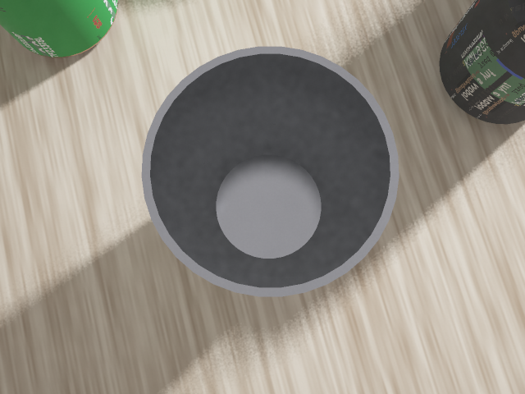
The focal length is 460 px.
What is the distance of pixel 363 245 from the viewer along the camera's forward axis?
158 mm

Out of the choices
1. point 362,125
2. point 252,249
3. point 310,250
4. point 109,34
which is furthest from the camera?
point 109,34

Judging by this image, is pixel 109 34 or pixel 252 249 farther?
pixel 109 34

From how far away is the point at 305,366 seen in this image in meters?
0.24

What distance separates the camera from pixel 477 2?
220 millimetres

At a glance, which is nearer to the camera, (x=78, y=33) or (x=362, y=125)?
(x=362, y=125)

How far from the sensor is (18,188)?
0.26 m

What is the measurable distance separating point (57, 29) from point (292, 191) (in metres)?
0.15

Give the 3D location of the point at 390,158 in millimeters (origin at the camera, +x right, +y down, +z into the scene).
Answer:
(45, -13, 163)

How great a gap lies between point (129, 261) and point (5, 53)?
144 millimetres

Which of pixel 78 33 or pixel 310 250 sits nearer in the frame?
pixel 310 250

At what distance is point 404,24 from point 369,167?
5.36 inches

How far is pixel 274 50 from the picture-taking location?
0.558ft

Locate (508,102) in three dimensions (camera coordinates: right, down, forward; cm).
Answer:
(12.2, -4.7, 23.0)

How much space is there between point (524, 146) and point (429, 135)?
0.05 metres

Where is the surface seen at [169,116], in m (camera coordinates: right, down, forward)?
(-0.034, -0.029, 0.169)

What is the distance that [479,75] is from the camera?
227mm

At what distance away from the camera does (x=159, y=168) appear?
17.1cm

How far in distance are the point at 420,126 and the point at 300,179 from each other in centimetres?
7.5

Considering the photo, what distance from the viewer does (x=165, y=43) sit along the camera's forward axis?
27.3cm

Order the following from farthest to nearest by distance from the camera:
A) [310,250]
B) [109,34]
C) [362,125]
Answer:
[109,34] > [310,250] > [362,125]

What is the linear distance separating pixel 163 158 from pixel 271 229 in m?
0.09

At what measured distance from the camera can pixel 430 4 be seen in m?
0.28
